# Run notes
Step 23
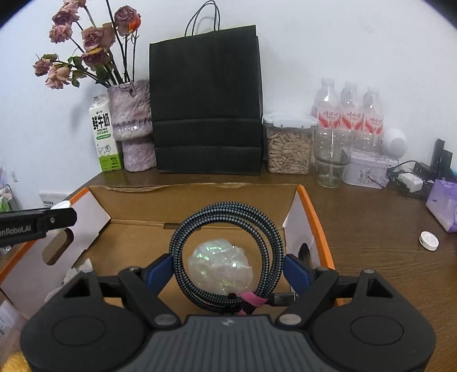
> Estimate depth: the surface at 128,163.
The surface at 128,163 sits about 54.1 cm away.
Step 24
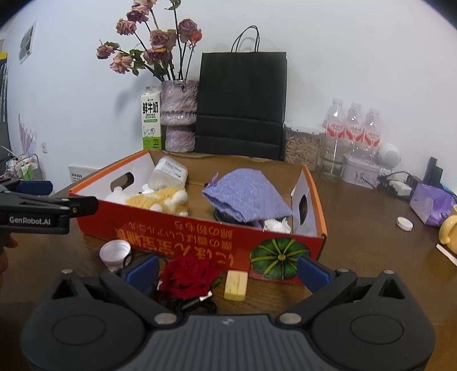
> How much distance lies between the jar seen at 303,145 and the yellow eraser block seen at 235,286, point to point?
~47.4 cm
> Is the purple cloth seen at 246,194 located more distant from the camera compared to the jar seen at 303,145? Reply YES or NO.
NO
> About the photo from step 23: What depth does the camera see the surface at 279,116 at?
It's 44.6 cm away.
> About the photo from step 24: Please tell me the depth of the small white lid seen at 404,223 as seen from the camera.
It's roughly 32.9 cm from the lens.
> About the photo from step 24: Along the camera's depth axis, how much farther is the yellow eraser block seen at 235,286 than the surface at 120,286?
My estimate is 13.8 cm.
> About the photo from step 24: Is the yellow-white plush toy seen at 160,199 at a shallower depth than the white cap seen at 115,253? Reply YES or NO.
NO
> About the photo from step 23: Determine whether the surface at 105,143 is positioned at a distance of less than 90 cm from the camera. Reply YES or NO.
YES
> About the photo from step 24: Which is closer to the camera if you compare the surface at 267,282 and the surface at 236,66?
That's the surface at 267,282.
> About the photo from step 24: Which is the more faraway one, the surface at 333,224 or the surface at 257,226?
The more distant is the surface at 333,224.
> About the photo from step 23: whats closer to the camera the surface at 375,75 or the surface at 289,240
That would be the surface at 289,240.
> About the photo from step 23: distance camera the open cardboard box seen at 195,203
29.7 cm or so.
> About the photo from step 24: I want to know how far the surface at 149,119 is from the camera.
I'd say 67.4 cm.
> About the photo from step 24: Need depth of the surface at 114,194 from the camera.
28.8 cm, roughly.
